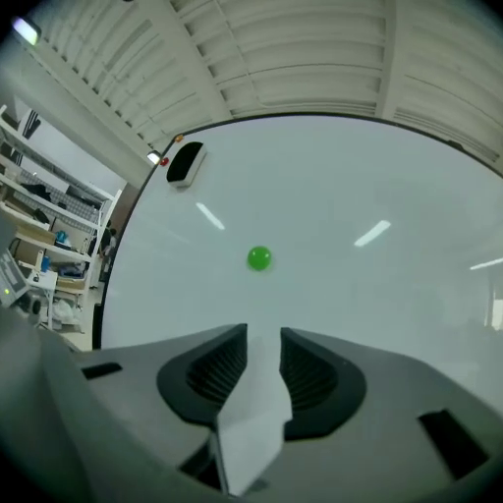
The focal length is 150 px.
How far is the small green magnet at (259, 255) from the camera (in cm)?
20.6
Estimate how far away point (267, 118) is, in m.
0.302
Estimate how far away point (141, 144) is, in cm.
163.2
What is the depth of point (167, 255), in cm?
24.1
